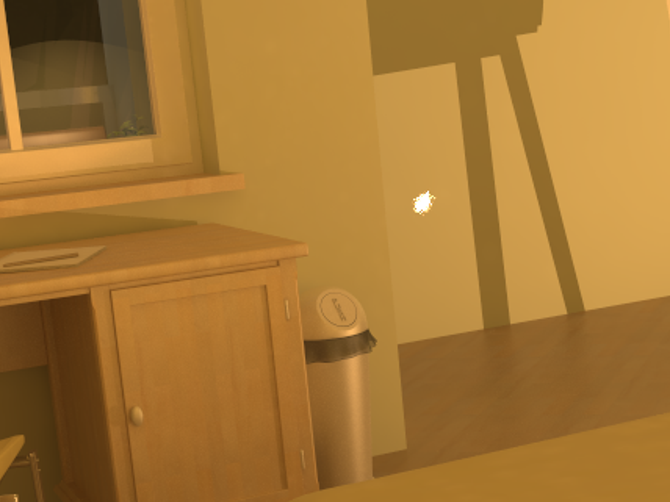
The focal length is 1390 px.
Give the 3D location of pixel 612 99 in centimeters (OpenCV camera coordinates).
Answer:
(116, -63, 575)

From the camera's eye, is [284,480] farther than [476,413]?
No

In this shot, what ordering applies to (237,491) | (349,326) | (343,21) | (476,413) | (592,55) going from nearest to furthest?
(237,491) → (349,326) → (343,21) → (476,413) → (592,55)

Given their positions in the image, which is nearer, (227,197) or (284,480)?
(284,480)

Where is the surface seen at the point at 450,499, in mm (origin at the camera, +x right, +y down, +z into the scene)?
(175, 380, 2098)

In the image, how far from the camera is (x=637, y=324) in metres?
5.39

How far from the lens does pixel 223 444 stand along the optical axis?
9.91ft

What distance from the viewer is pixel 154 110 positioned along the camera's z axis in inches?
148

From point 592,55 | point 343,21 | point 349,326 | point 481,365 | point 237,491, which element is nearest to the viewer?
point 237,491

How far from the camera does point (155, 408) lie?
2956 millimetres

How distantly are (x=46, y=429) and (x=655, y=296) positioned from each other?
3.17 meters

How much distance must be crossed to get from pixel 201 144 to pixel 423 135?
1.79m

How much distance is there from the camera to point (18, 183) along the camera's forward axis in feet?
11.9

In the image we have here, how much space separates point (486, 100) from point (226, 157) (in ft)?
6.81

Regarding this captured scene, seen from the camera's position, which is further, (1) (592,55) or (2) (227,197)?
(1) (592,55)

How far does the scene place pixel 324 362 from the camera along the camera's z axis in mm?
3509

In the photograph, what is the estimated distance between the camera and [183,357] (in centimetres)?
297

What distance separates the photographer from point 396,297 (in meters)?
5.45

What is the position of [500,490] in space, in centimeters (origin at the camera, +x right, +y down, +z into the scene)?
(25, 37, 212)

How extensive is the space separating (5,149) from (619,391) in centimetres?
202

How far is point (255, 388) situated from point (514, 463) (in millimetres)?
916

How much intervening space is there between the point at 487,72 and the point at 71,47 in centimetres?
227

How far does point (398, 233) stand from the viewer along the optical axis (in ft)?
17.8
